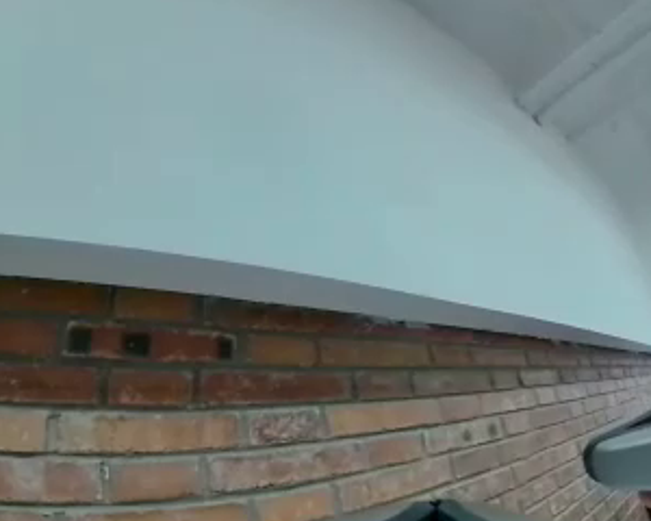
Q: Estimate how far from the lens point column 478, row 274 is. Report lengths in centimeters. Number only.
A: 58.8
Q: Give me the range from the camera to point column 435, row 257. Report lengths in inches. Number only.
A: 21.6
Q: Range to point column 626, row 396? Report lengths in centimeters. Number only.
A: 98.3
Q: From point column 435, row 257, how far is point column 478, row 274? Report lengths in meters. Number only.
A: 0.116
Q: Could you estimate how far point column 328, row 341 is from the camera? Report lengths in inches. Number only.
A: 21.1
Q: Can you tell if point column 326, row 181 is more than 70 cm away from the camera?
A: nope
